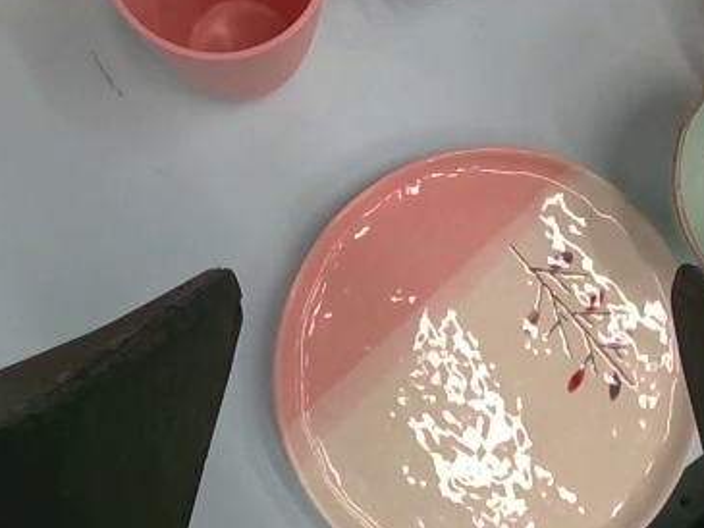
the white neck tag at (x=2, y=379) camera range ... not in view
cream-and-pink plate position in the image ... (x=485, y=367)
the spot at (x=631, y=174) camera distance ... 37 cm
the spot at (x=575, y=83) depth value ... 37 cm
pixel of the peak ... no peak visible
